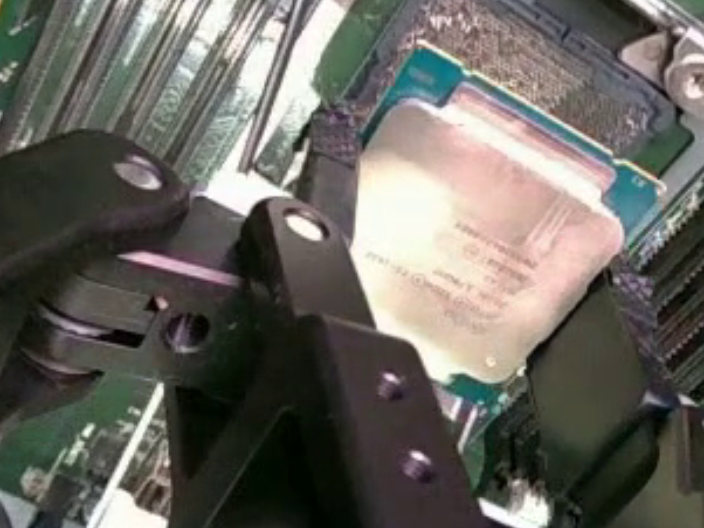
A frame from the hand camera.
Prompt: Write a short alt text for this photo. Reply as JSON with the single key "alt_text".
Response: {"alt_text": "A black robotic gripper by a computer processor above its socket on a green circuit board"}

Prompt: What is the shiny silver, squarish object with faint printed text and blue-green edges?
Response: It is a computer processor (CPU) with a metal lid.

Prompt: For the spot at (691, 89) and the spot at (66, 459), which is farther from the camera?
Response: The spot at (66, 459).

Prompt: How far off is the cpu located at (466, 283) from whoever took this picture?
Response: 14.8 centimeters.

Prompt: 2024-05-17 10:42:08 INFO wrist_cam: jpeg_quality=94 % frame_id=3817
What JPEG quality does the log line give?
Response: The log line gives a JPEG quality of 94 %.

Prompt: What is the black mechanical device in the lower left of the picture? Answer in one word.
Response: Gripper

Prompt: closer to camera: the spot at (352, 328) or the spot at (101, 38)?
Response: The spot at (352, 328).

